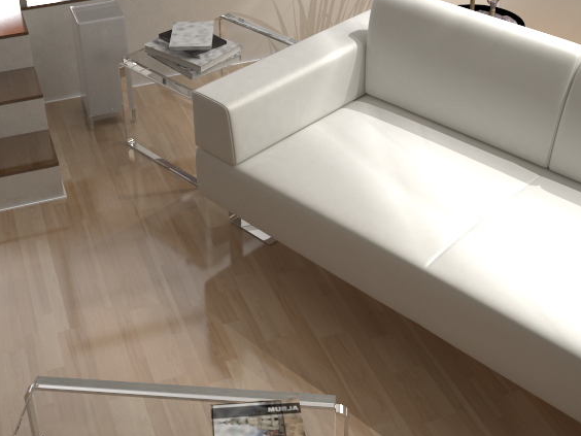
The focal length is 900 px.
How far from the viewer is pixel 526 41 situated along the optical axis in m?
2.65

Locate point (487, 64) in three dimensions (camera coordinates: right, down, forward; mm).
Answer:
(591, -462, 2720)

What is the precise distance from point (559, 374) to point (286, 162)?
992mm

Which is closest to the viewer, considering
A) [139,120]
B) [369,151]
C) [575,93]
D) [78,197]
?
[575,93]

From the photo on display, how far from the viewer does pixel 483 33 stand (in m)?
2.72

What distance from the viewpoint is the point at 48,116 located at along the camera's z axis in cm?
374

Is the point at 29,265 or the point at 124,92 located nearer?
the point at 29,265

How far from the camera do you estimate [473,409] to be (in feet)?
8.19

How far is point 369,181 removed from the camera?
2.64 meters

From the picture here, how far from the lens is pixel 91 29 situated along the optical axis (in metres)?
3.40

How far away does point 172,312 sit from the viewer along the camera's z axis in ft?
9.12

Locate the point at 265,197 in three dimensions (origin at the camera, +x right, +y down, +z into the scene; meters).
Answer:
(-0.08, -0.06, 2.69)

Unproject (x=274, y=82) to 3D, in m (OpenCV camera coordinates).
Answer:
(-0.05, -0.42, 2.77)

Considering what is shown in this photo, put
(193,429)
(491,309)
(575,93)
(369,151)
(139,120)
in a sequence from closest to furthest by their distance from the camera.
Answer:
(193,429) → (491,309) → (575,93) → (369,151) → (139,120)

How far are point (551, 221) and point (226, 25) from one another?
161 centimetres

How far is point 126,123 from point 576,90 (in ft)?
5.65

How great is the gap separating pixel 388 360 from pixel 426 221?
43cm

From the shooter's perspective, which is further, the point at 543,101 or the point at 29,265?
the point at 29,265

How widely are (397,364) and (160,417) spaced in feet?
2.55

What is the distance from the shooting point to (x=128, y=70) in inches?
140

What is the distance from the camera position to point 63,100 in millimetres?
3854

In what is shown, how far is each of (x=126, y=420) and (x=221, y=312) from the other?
70 centimetres
